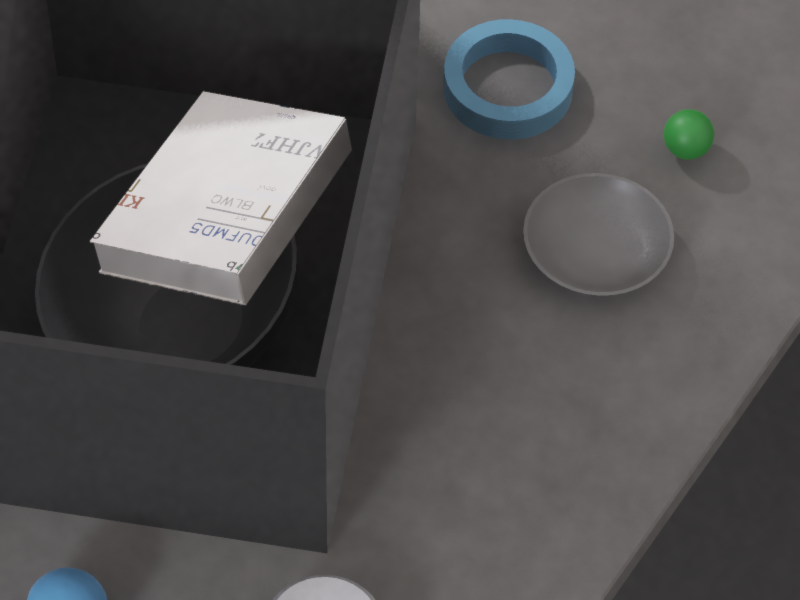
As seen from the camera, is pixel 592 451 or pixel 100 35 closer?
pixel 592 451

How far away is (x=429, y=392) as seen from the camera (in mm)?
1971

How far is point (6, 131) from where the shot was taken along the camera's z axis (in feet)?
6.517

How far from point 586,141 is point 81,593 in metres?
0.574

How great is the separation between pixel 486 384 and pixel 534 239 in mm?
130

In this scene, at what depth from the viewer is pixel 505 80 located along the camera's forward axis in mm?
2141

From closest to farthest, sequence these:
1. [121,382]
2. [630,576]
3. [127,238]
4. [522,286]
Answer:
[121,382], [127,238], [522,286], [630,576]

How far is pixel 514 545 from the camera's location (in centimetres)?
189.9

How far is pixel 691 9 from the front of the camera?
2187mm

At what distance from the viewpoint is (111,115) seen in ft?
6.922

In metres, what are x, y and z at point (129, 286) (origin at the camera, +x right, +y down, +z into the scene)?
(-0.205, -0.010, 2.003)

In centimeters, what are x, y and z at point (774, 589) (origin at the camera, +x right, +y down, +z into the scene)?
(38.3, 29.6, 270.3)

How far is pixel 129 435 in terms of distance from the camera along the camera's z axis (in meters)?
1.801

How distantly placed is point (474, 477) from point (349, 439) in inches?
3.77

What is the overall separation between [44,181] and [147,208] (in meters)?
0.213

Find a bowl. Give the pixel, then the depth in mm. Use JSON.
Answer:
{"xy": [598, 234], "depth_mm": 2051}

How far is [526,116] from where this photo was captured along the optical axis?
6.856 feet

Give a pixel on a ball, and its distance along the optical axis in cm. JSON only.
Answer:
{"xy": [688, 134], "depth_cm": 206.8}

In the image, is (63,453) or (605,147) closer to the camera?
(63,453)
